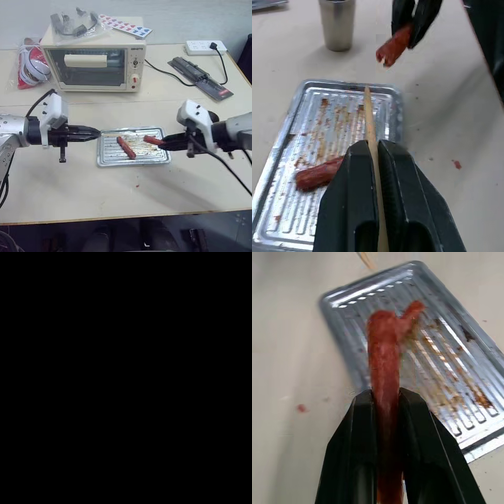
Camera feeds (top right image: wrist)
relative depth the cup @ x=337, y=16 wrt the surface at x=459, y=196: 0.123 m
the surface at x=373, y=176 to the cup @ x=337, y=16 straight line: 0.351 m
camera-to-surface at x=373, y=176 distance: 0.071 m
